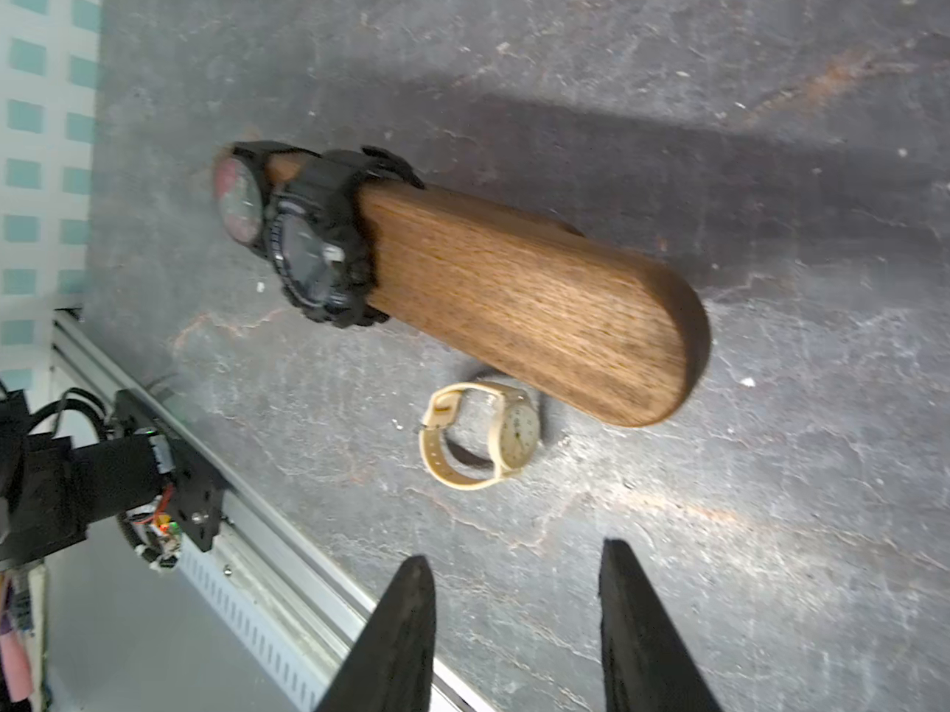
<question>If the black watch at x=319, y=249 is dragged toward the beige watch at x=515, y=417, which side of the black watch at x=319, y=249 leads, left or right?</question>
<answer>right</answer>
<question>Would moving the gripper rightward in the image take it from the black watch at x=319, y=249 toward the beige watch at x=515, y=417?</question>
<answer>yes</answer>
